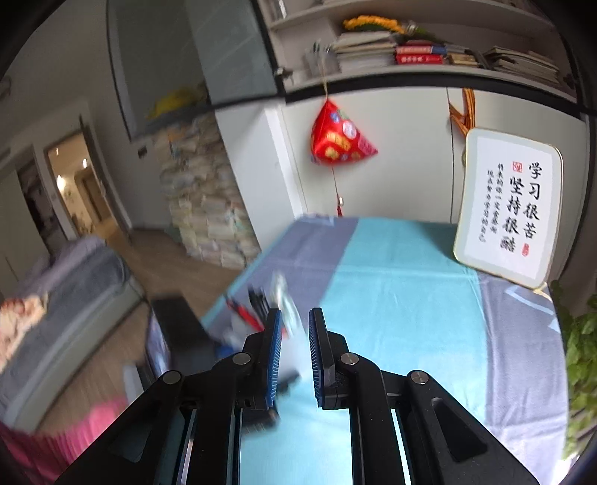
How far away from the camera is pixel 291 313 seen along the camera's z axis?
0.605ft

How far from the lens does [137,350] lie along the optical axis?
0.975 meters

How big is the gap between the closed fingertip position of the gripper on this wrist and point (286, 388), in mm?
124

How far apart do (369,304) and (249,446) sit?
0.249 m

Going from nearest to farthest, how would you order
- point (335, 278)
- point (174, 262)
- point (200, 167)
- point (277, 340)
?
point (277, 340) < point (335, 278) < point (200, 167) < point (174, 262)

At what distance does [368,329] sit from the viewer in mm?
284

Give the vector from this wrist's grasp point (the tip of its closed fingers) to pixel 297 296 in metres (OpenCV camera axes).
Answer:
(0.001, 0.031, 0.240)

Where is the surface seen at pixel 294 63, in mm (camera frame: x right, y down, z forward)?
(-7, -662, 589)

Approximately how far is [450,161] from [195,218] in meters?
1.389

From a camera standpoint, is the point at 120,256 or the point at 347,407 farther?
the point at 120,256

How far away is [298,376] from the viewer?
8.97 inches

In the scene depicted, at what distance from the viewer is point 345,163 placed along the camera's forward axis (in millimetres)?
669

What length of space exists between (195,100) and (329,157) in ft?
1.198

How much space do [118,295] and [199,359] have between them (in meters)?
1.437

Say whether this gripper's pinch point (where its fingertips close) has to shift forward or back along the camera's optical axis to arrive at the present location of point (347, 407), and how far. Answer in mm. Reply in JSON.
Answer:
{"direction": "back", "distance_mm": 63}

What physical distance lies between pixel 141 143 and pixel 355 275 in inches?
94.97

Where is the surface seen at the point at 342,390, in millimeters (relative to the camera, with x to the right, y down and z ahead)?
(15, 45, 67)

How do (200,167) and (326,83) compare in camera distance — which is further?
(200,167)

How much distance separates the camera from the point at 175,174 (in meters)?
1.203

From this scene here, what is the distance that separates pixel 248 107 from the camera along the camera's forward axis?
63.1cm

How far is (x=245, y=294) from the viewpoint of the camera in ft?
1.319

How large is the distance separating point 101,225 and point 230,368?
512.5 centimetres

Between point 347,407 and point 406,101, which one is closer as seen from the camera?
point 347,407

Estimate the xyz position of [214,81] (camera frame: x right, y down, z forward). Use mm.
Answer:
(-208, -442, 434)

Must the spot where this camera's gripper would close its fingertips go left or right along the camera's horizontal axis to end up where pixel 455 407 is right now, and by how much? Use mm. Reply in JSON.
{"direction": "right", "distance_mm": 47}

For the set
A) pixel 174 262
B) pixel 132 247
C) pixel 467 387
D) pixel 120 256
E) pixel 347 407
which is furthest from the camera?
pixel 132 247

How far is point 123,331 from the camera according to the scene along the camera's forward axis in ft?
3.670
